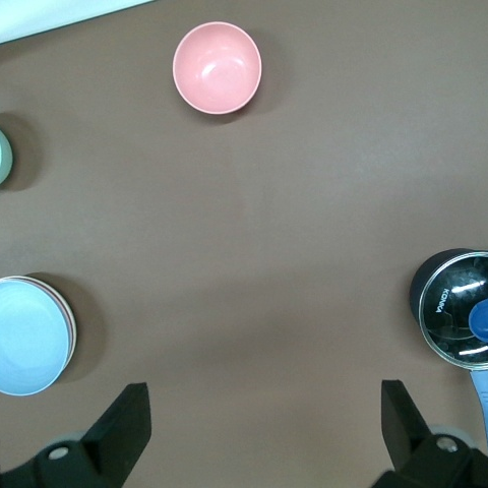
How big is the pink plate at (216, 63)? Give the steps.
True size ≈ 13.5 cm
Opposite edges: (217, 21), (217, 113)
Size in pixels = 113 − 21 = 92 px
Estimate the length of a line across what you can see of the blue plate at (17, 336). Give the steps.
True size ≈ 19.5 cm
Opposite edges: (17, 281), (17, 394)
Size in pixels = 394 − 281 = 113 px
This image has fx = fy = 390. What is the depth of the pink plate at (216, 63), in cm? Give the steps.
Depth = focal length × true size ÷ size in pixels = 390 × 13.5 ÷ 92 = 57.2 cm
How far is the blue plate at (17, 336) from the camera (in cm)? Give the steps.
Depth = focal length × true size ÷ size in pixels = 390 × 19.5 ÷ 113 = 67.3 cm
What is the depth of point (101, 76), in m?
0.659
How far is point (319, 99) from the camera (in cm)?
63.1
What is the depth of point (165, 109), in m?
0.655
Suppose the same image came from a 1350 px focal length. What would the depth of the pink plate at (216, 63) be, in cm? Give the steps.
Depth = focal length × true size ÷ size in pixels = 1350 × 13.5 ÷ 92 = 198.1 cm
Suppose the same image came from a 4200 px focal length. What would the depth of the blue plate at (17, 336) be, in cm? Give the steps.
Depth = focal length × true size ÷ size in pixels = 4200 × 19.5 ÷ 113 = 724.8 cm
